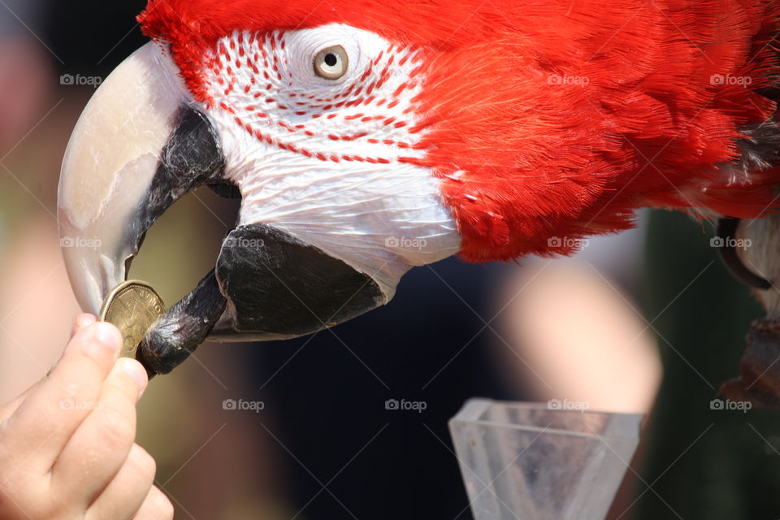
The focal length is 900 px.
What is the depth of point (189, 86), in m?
0.252
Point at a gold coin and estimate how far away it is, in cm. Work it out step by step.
Pixel: (132, 312)
Edges: (126, 357), (136, 280)
Apparent size = sqrt((136 - 126)**2 + (357 - 280)**2) = 78 px
Physical size ~ 2.2 cm
Depth = focal length * physical size / apparent size = 900 * 2.2 / 78 = 25.4 cm
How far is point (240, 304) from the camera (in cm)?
26.3
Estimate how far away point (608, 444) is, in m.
0.314
